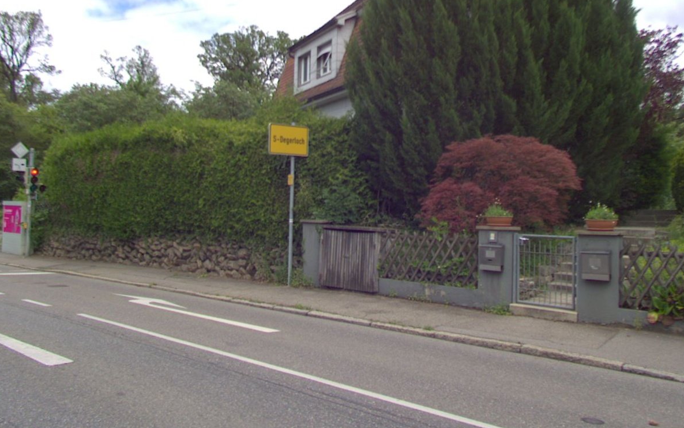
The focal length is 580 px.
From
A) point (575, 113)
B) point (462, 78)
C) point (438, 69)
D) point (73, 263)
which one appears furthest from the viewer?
point (73, 263)

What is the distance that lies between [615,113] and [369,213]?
232 inches

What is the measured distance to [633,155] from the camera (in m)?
15.4

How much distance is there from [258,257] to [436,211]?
4403 millimetres

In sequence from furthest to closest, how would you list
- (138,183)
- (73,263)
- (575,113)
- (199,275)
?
(73,263), (138,183), (199,275), (575,113)

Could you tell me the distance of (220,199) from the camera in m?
13.3

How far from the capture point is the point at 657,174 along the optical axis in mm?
15515

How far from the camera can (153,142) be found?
14.7 meters

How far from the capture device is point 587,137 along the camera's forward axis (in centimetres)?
1292

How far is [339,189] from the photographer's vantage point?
11.9m

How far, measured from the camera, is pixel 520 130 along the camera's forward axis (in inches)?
465

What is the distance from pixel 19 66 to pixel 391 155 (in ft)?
217

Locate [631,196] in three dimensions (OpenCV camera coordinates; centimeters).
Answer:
(736, -44, 1503)

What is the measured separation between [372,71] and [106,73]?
6954cm

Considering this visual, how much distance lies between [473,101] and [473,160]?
1354 mm

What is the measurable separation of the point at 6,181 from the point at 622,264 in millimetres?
45257

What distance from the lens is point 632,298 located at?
8.10 metres

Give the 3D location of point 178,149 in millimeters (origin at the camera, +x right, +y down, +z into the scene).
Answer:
(-4077, -1564, 14121)

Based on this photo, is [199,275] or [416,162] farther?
[199,275]

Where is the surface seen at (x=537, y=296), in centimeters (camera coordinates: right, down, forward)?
(322, 131, 975)

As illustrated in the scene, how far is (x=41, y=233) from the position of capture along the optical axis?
19972mm

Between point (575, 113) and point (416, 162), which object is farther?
point (575, 113)

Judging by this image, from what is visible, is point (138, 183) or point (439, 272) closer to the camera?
point (439, 272)
